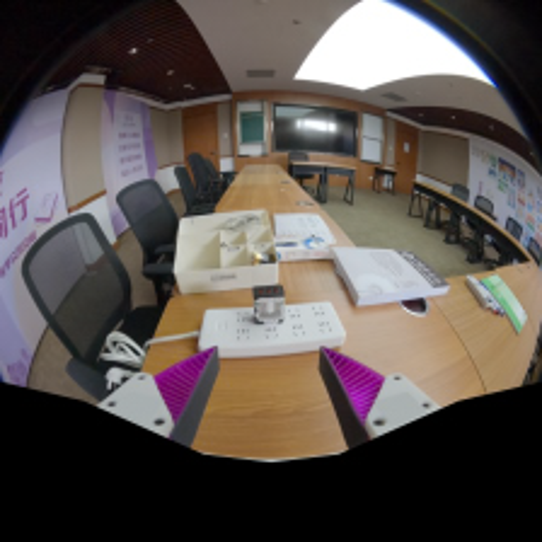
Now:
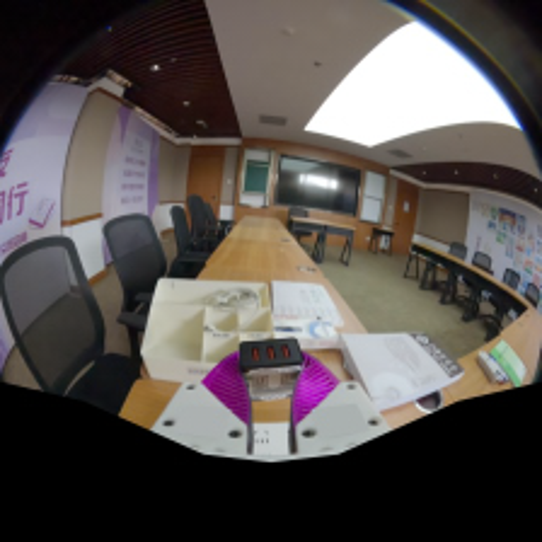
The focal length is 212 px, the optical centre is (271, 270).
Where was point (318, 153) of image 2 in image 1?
[311, 99]
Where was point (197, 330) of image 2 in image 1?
[215, 249]
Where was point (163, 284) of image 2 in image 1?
[184, 222]
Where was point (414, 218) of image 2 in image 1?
[416, 159]
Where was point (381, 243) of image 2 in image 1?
[383, 182]
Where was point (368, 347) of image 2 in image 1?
[356, 256]
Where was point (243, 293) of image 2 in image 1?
[248, 219]
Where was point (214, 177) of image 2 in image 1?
[209, 134]
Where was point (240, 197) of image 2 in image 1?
[239, 148]
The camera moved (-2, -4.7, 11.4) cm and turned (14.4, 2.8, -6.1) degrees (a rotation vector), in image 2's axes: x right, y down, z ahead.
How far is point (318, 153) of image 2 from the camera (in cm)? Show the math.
In image 1: (311, 99)
Lens distortion: too large to triangulate
Depth by eye ≈ 473.5 cm
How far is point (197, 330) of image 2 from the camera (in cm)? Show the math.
In image 1: (215, 249)
Lens distortion: too large to triangulate
Depth by eye ≈ 35.3 cm
